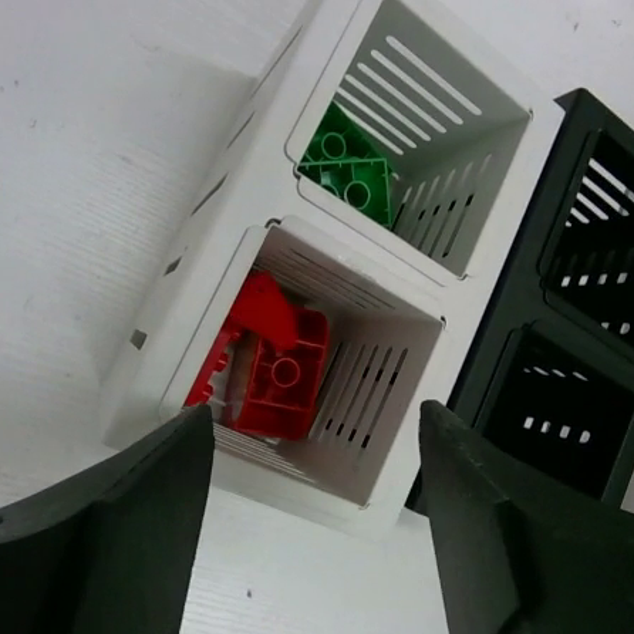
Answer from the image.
> Going by the picture, should the black container at <593, 296> be shifted right or left to make it more off-centre?
right
> To protect a centred gripper from the white container at <464, 131>, on which side should a bumper pad go, right or left?
right
